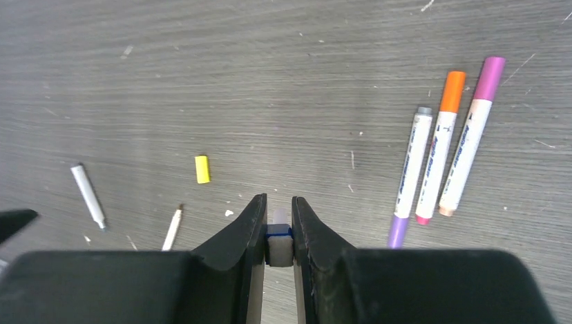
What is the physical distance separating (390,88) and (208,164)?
206mm

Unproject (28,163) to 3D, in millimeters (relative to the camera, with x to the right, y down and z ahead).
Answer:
(-438, 2, 500)

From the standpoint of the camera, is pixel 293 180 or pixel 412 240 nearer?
pixel 412 240

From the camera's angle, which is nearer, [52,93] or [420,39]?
[420,39]

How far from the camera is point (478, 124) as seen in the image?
218 millimetres

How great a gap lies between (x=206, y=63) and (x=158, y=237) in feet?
0.754

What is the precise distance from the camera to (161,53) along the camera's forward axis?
0.349 m

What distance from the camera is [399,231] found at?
0.824 ft

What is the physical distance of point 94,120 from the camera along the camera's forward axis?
0.413 m

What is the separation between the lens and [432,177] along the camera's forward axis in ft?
0.773

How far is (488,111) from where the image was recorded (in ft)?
0.711

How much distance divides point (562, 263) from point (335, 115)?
0.203 meters

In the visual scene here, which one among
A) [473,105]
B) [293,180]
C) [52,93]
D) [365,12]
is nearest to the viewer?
[473,105]

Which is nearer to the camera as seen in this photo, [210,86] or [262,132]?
[262,132]

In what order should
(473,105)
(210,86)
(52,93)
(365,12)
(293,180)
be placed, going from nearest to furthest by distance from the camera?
1. (473,105)
2. (365,12)
3. (293,180)
4. (210,86)
5. (52,93)

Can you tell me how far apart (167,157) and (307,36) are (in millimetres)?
217

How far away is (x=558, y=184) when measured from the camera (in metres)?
0.211

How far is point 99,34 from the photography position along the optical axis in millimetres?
389

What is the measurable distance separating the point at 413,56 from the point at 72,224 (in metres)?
0.530

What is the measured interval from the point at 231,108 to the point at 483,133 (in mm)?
230

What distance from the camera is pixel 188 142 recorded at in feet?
1.141

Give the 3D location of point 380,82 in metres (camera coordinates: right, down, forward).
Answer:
(0.080, -0.067, 0.253)

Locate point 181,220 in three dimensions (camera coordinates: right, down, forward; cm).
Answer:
(-13.0, 7.3, 36.8)
